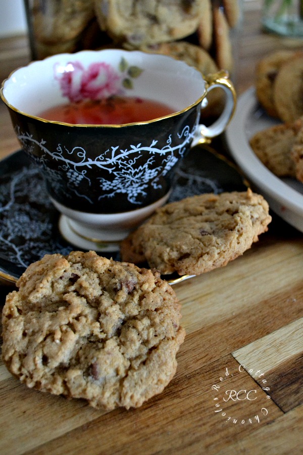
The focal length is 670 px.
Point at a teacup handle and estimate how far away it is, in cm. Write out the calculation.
Position in the image: (226, 110)
Endpoints: (207, 142), (226, 72)
Size in pixels = √((226 − 207)² + (142 − 72)²) = 73 px
True size ≈ 3.7 cm
Depth = focal length × true size / size in pixels = 670 × 3.7 / 73 = 34.0 cm
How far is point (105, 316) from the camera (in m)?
0.257
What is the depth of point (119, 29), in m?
0.357
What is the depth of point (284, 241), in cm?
32.9
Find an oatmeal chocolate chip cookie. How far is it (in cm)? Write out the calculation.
Position in the image: (200, 232)
Endpoints: (121, 254), (267, 212)
Size in pixels = √((267 − 121)² + (254 − 212)²) = 152 px
True size ≈ 6.7 cm
Depth = focal length × true size / size in pixels = 670 × 6.7 / 152 = 29.5 cm
